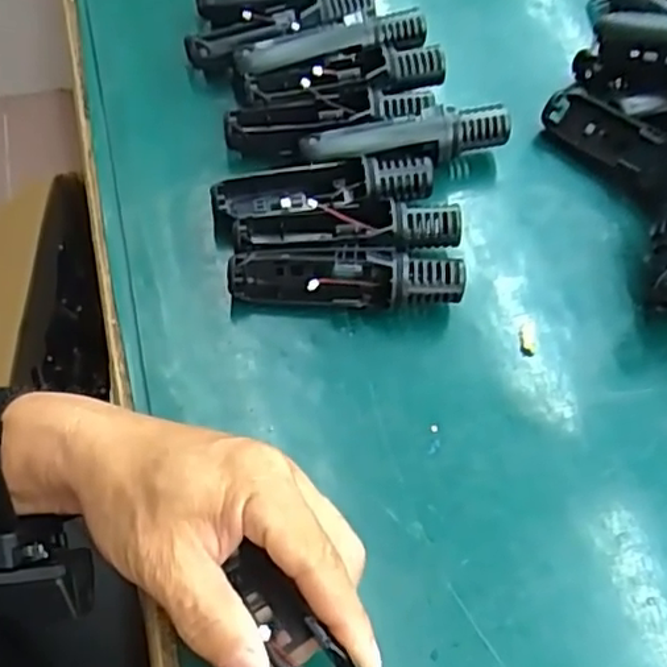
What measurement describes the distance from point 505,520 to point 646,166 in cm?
23.8

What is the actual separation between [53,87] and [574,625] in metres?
1.549

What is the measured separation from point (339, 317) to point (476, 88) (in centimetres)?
20.3

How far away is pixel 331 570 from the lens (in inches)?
10.64

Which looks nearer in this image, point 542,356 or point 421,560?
point 421,560

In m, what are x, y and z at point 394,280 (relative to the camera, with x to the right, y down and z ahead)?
(0.031, -0.026, 0.391)

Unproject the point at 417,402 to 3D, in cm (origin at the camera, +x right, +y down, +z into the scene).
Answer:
(4.3, 3.6, 38.8)

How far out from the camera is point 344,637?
26.7 cm

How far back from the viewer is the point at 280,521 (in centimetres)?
27.0

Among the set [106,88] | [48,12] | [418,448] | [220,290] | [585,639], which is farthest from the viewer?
[48,12]

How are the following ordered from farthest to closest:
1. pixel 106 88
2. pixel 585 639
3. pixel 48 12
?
pixel 48 12 → pixel 106 88 → pixel 585 639

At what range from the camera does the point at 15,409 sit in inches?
11.89

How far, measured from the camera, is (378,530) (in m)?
0.348

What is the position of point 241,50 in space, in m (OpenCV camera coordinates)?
(-0.057, -0.171, 0.482)

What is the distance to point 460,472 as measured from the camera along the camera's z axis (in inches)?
14.46

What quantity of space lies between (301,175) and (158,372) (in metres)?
0.141

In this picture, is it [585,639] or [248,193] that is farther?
[248,193]

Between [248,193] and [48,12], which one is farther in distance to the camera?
[48,12]

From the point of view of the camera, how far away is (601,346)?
0.419m

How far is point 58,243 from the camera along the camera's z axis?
105.2cm

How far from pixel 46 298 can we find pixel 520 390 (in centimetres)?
84.8

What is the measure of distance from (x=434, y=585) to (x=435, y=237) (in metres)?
0.186

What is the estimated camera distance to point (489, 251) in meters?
0.442
